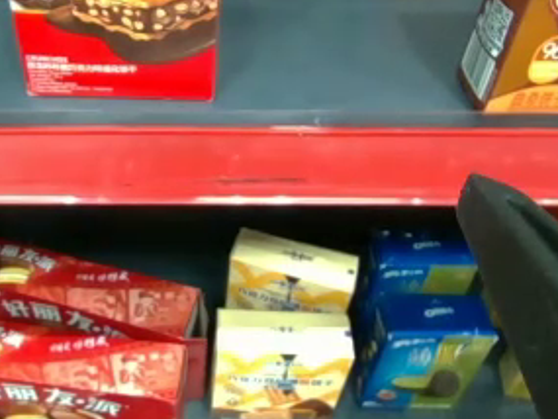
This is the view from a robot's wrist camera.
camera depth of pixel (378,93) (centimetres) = 38
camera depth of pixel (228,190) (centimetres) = 37
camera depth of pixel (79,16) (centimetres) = 32
